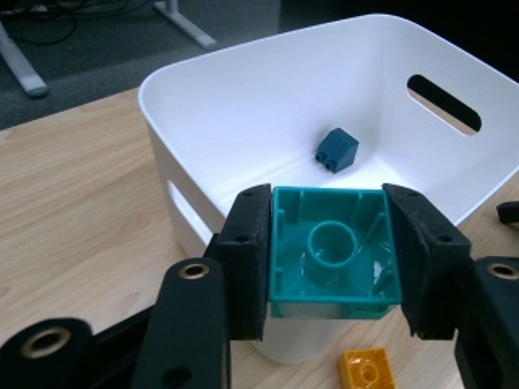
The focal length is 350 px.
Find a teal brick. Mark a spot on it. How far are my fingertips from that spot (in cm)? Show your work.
Where the fingertips would meet: pixel (322, 218), depth: about 11.4 cm
Teal brick: pixel (333, 252), depth: about 10.0 cm
Ahead = object depth - fingertip depth = 10.0 - 11.4 = -1.4 cm
Right of the fingertips: about 0.2 cm
Down from the fingertips: about 0.9 cm
Straight-line distance = sqrt(ahead^2 + right^2 + down^2) = sqrt((-1.4)^2 + 0.2^2 + 0.9^2) = 1.7 cm
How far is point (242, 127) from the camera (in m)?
0.30
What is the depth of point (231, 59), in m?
0.24
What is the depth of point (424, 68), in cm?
32.4
